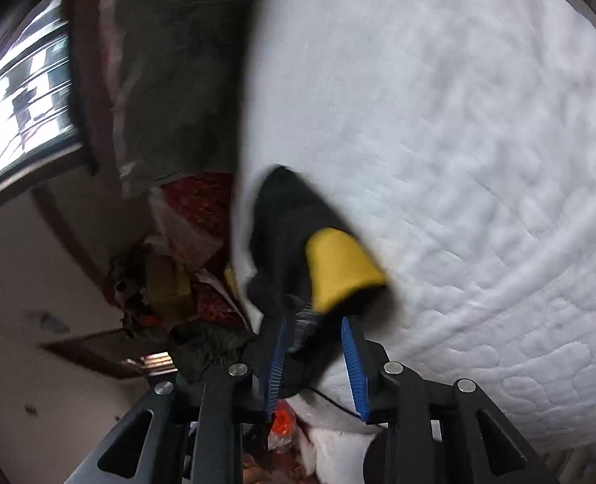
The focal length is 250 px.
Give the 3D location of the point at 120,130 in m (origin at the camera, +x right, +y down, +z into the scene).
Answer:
(-0.333, -0.214, 0.346)

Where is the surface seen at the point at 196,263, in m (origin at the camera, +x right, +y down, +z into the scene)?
(-0.380, 0.075, 0.879)

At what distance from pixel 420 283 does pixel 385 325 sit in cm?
4.0

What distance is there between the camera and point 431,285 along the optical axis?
3.80 inches

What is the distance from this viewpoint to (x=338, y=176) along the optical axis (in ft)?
0.470

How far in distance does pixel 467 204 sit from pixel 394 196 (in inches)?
1.47

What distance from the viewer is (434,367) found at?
100 millimetres

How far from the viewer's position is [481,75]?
0.052 m

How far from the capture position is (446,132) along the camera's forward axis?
0.074 m

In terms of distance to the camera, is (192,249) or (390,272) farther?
(192,249)

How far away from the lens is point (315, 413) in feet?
1.114

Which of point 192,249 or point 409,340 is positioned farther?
point 192,249

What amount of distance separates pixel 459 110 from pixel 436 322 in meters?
0.089

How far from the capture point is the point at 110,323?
4.922 feet

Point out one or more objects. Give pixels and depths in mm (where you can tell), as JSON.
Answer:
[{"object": "window", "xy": [24, 91]}, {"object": "dark pants", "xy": [288, 221], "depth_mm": 172}]

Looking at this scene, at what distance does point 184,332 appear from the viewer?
0.920 metres

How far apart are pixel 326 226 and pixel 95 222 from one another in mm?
1126

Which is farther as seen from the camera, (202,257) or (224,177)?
(202,257)
